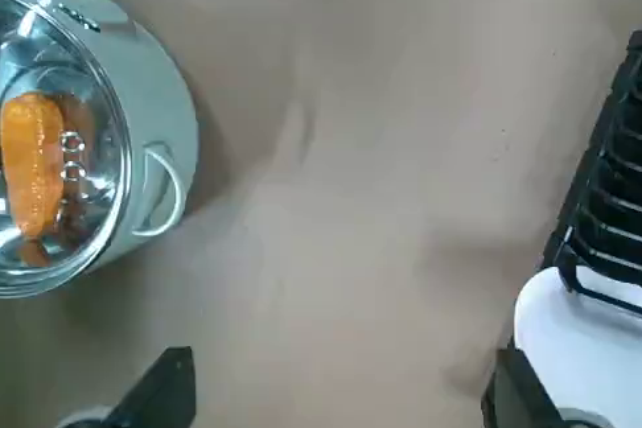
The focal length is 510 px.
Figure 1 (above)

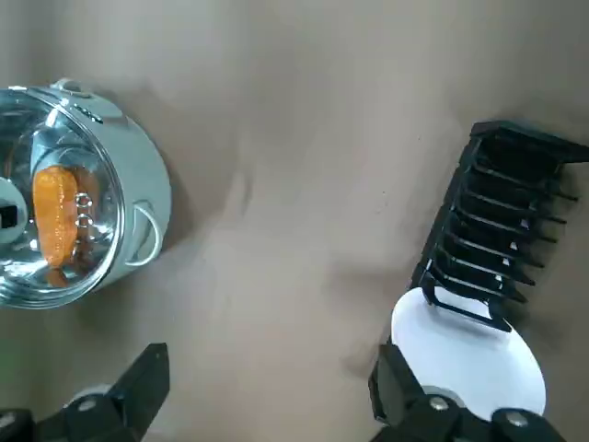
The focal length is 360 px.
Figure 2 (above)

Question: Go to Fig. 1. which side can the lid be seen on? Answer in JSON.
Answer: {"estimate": "left"}

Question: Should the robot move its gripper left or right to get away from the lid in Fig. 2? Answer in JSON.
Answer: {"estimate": "right"}

